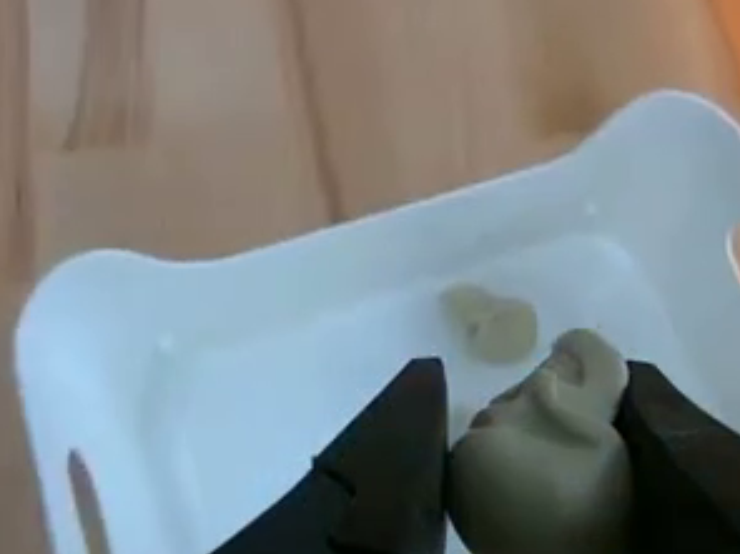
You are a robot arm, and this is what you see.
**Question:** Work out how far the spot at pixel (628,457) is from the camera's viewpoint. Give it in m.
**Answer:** 0.089 m

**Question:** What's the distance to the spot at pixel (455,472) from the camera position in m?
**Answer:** 0.090 m

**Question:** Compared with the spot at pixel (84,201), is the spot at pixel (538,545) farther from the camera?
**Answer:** No

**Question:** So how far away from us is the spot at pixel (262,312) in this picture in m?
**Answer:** 0.257 m

